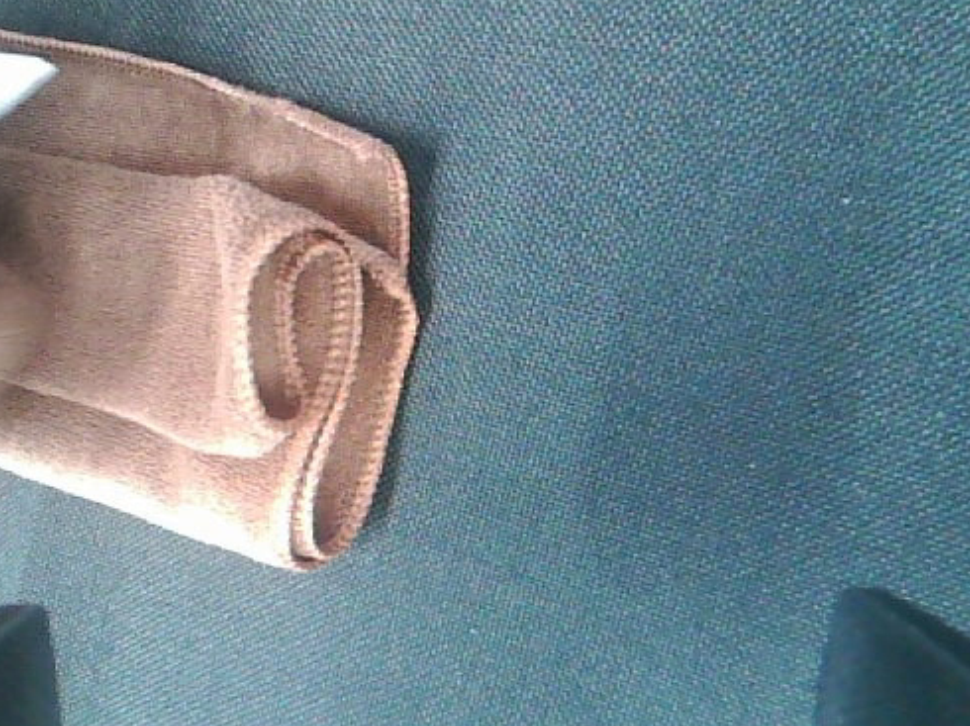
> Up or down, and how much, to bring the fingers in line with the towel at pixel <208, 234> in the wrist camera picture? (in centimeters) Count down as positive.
-3.2
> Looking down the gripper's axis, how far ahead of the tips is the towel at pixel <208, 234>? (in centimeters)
11.1
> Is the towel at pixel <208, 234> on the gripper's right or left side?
left
